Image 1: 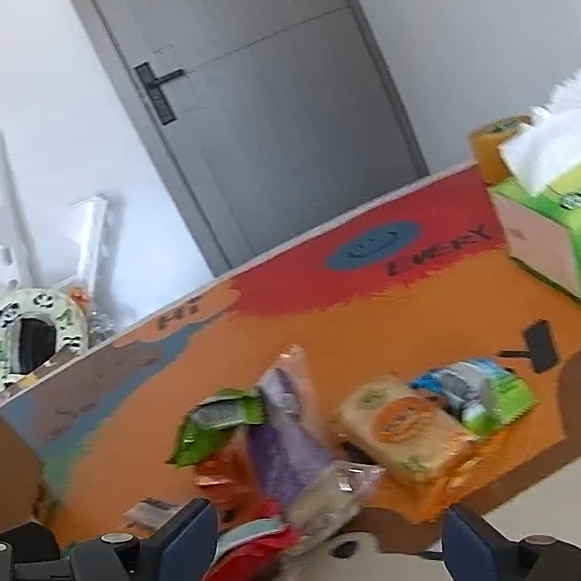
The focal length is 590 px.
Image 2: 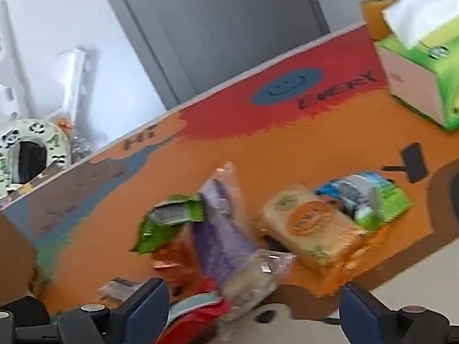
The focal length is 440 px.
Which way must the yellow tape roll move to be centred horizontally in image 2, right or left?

left

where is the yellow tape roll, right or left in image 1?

right

